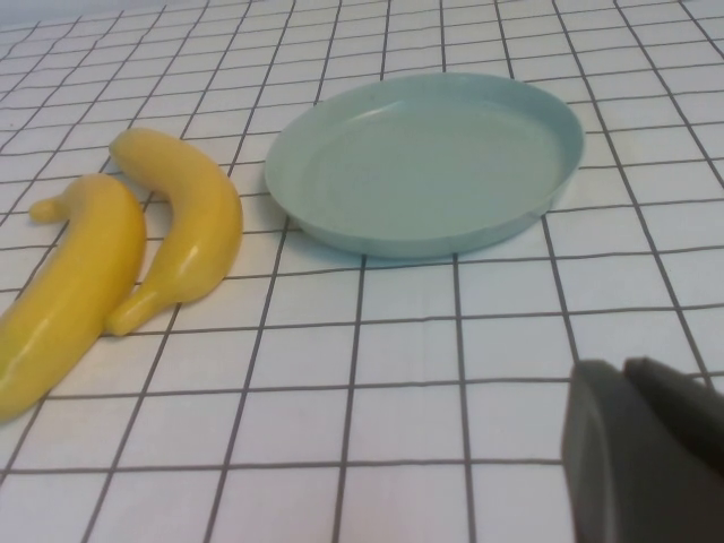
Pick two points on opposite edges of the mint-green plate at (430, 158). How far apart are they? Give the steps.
Real span ≈ 19.9 cm
Opposite edges: (266, 184), (582, 149)
Span in the image = √((582 − 266)² + (184 − 149)²) = 318 px
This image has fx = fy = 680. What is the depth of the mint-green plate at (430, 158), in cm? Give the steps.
Depth = focal length × real span ÷ span in the image = 680 × 19.9 ÷ 318 = 42.6 cm
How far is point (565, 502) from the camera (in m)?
0.262
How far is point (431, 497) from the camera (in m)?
0.272
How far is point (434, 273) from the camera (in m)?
0.382
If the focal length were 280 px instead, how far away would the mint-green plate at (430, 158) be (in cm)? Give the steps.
Depth = focal length × real span ÷ span in the image = 280 × 19.9 ÷ 318 = 17.5 cm
